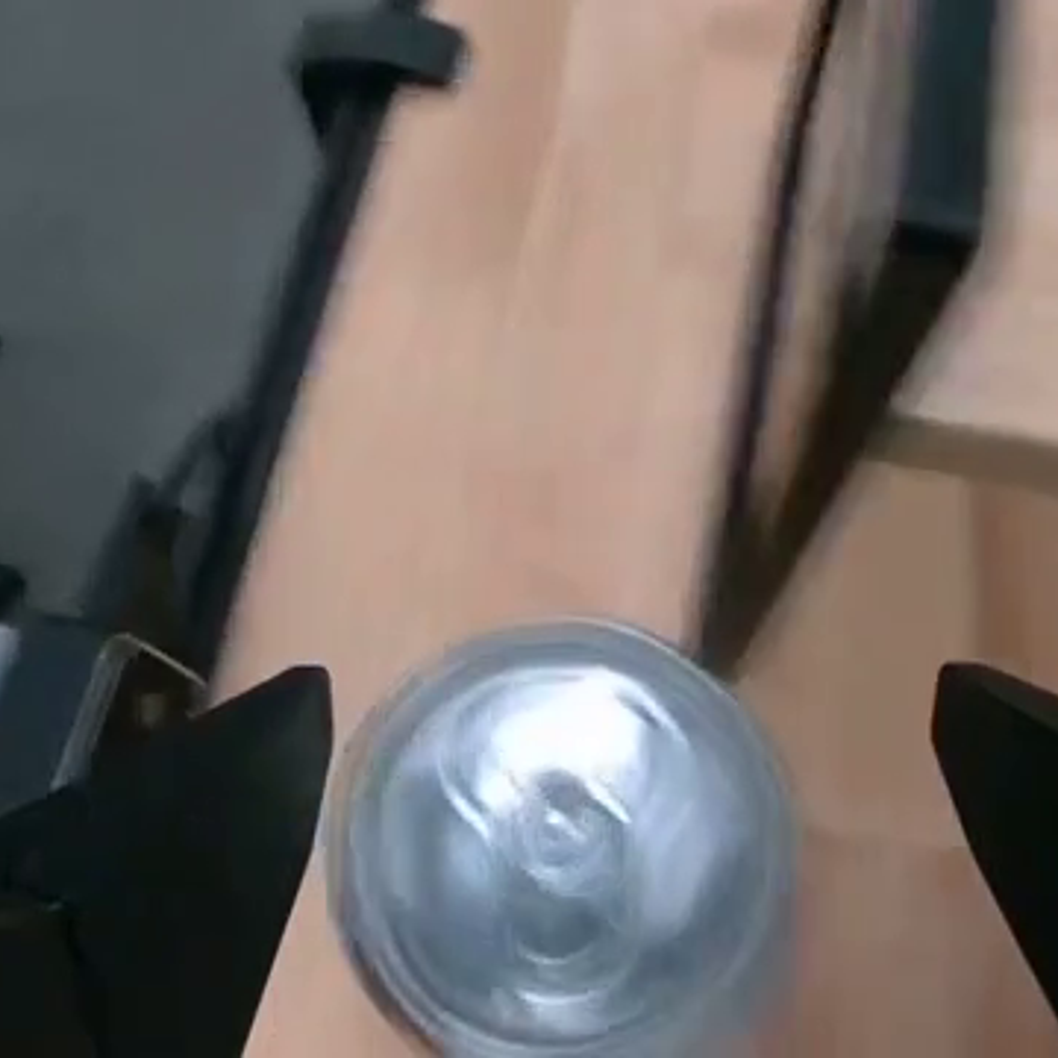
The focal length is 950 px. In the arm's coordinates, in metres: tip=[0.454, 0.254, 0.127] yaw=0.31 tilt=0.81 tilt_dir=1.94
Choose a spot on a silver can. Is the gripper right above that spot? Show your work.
Silver can: at (556, 833)
Spot straight below the gripper: (640, 725)
Error right in the picture ≈ -0.011 m
Error up in the picture ≈ -0.013 m
Picture right, in the arm's axes = (cos(yaw), sin(yaw)) = (cos(0.31), sin(0.31)) = (0.952, 0.305)
Picture up, in the arm's axes = (-sin(yaw), cos(yaw)) = (-0.305, 0.952)
Move = error right × picture right + error up × picture up = -0.011 × (0.952, 0.305) + (-0.013) × (-0.305, 0.952) = (-0.007, -0.016) m
New position = tip + move = (0.454, 0.254) + (-0.007, -0.016) = (0.447, 0.238) m
Length of the move = √((-0.007)² + (-0.016)²) = 0.017 m
Lined up (within 0.02 m)? 0.017 < 0.02, so yes
